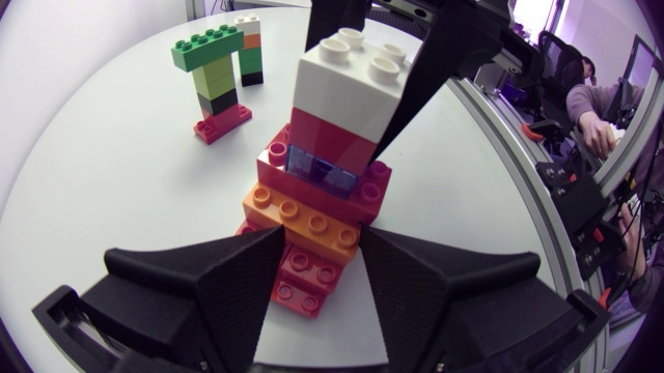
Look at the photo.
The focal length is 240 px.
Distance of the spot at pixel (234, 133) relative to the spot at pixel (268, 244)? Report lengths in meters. 0.167 metres
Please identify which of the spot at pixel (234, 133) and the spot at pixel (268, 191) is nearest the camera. The spot at pixel (268, 191)
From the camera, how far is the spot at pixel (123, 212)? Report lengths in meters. 0.162 metres
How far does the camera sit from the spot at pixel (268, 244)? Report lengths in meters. 0.108 metres
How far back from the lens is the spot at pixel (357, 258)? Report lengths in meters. 0.164 metres
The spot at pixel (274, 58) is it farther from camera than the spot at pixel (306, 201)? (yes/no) Yes
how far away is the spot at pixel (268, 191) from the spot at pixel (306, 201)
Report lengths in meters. 0.026 metres
